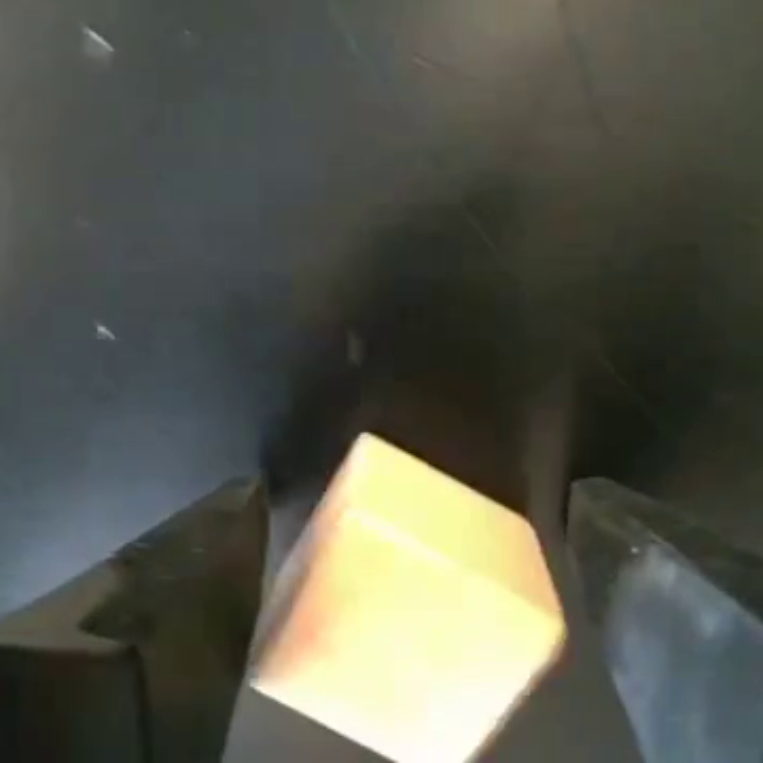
Fingertips: closer than 1.8 centimeters to the pale yellowish block at column 403, row 624? True or false? false
